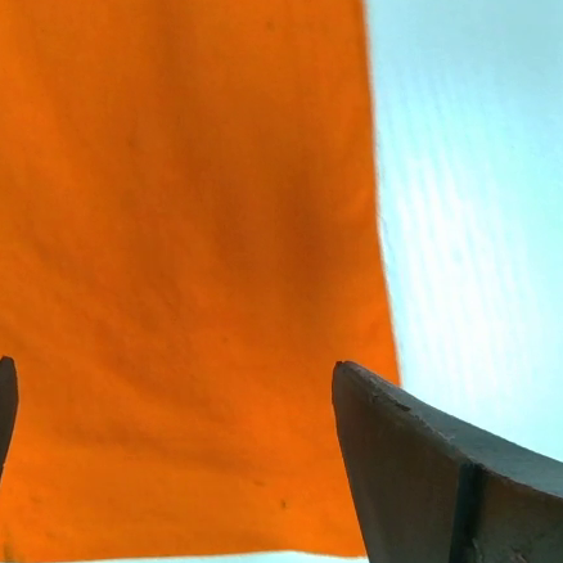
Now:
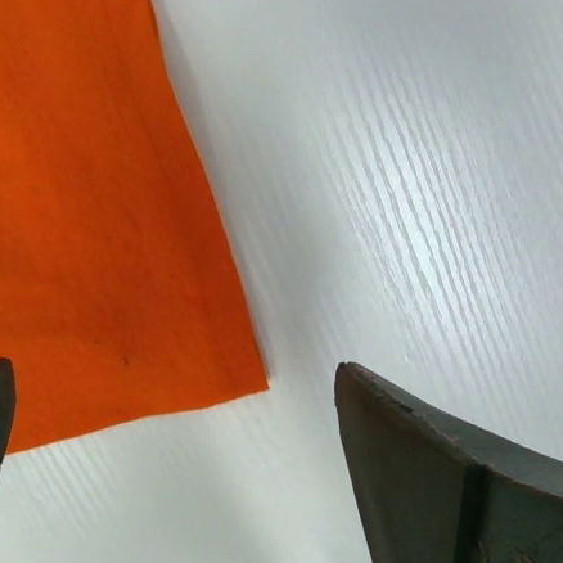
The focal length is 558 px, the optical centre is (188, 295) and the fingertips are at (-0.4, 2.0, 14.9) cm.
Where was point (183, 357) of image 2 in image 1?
[338, 513]
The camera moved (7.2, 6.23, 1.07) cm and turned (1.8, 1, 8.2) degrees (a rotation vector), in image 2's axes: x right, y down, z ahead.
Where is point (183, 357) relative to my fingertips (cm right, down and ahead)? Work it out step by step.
Match in image 1: (338, 513)
Lens distortion: small
Without the rotation = (338, 513) rotated by (-1.8, -1, -8.2) degrees = (360, 509)
Parallax in x = 360 - 183 = 177 px
Pixels from centre = 360 - 188 = 172 px
Depth = (focal length * move right - pixels from centre * move ahead) / parallax = (558 * 7.2 - 172 * 1.07) / 177 = (4017.6 - 184.04) / 177 = 3833.56 / 177 = 21.7 cm
Right of the camera = (x - centre x) * depth / focal length = (183 - 188) * 21.7 / 558 = -0.2 cm
Down from the camera = (y - centre y) * depth / focal length = (357 - 295) * 21.7 / 558 = 2.4 cm
From the fingertips = (right, down, depth) - fingertips = (-0.2, 2.4, 21.7) - (-0.4, 2.0, 14.9) = (0.2, 0.4, 6.8) cm
Between the fingers? no
